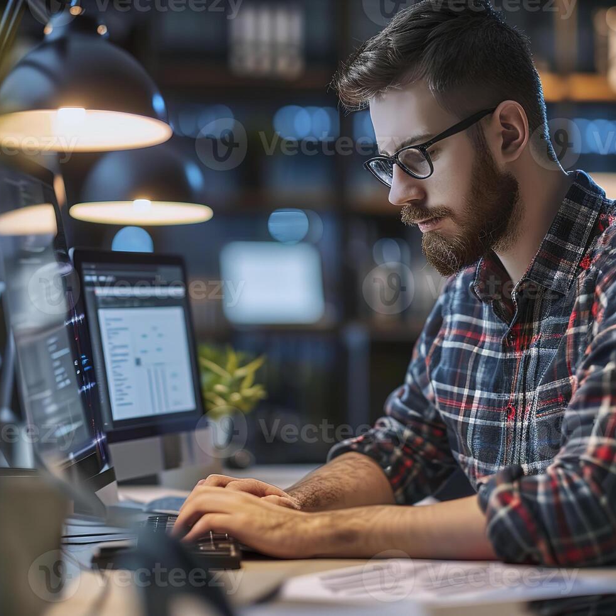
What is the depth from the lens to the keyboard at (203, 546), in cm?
85.4
